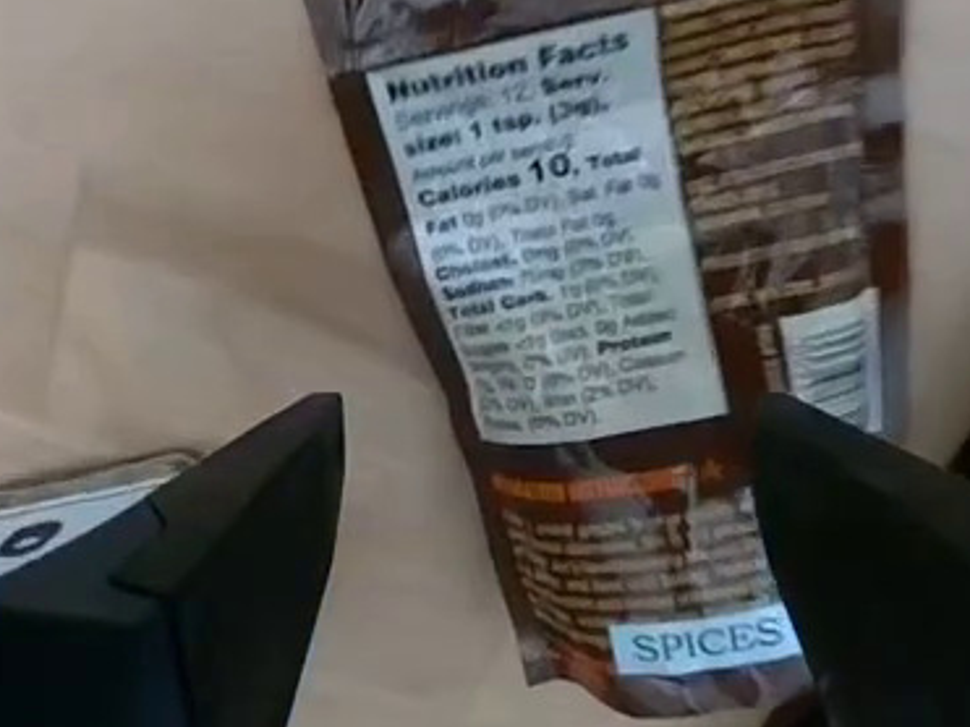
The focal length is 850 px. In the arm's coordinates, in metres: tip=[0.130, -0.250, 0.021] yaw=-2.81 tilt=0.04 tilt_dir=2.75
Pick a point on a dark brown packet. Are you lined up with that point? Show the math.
Dark brown packet: at (634, 254)
Spot straight below the gripper: (529, 342)
Error right in the image ≈ 0.016 m
Error up in the image ≈ 0.013 m
Image right, in the arm's axes = (cos(yaw), sin(yaw)) = (cos(-2.81), sin(-2.81)) = (-0.946, -0.326)
Image up, in the arm's axes = (-sin(yaw), cos(yaw)) = (0.326, -0.946)
Move = error right · image right + error up · image up = 0.016 · (-0.946, -0.326) + 0.013 · (0.326, -0.946) = (-0.011, -0.018) m
Target = tip + move = (0.130, -0.250) + (-0.011, -0.018) = (0.119, -0.268) m
Distance to move = √((-0.011)² + (-0.018)²) = 0.021 m
Lined up (within 0.02 m)? 0.021 ≥ 0.02, so no
